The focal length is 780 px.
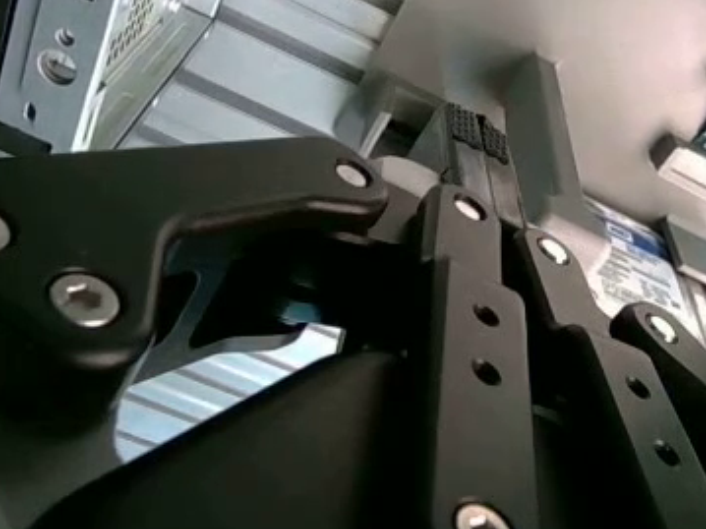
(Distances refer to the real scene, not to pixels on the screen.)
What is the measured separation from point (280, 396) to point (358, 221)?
3.8cm

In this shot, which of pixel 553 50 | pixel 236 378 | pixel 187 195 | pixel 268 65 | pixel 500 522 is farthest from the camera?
pixel 236 378

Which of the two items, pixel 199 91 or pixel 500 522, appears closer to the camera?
pixel 500 522

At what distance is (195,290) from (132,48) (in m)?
0.218

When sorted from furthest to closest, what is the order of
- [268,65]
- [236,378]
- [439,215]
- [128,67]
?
[236,378] > [268,65] > [128,67] > [439,215]

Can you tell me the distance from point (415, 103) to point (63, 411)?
304 mm

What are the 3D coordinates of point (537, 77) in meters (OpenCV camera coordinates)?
(0.081, -0.082, 0.331)

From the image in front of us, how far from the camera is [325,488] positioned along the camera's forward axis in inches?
2.84

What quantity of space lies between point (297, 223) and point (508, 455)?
0.147 ft

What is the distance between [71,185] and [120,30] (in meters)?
0.130

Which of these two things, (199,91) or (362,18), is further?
(199,91)

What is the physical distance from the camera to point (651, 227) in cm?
39.4

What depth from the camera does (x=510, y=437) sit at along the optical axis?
0.077 meters

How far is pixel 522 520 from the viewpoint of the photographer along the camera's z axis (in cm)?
6.8

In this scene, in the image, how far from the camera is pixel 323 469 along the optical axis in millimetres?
74

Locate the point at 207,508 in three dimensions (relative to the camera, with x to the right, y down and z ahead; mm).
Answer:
(-12, 20, 66)

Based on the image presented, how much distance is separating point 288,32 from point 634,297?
0.199 metres

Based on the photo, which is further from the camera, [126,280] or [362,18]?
[362,18]

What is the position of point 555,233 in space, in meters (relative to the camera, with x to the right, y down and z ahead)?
(0.064, -0.010, 0.241)

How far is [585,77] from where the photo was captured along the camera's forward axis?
0.352 m

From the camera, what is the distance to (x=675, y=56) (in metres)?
0.340

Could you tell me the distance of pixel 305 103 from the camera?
0.383 meters

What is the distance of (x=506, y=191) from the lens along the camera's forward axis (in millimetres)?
146
